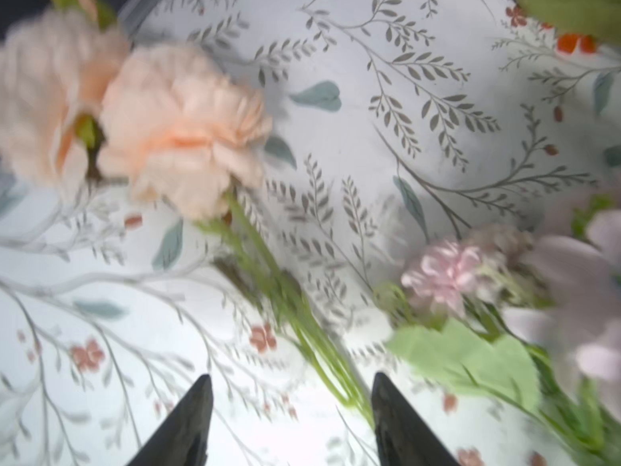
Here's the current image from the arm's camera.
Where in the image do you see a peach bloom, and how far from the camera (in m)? (180, 128), 0.103 meters
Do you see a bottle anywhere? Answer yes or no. no
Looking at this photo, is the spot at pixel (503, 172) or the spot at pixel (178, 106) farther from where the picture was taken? the spot at pixel (503, 172)
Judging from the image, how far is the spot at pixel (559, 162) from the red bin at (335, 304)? not in view
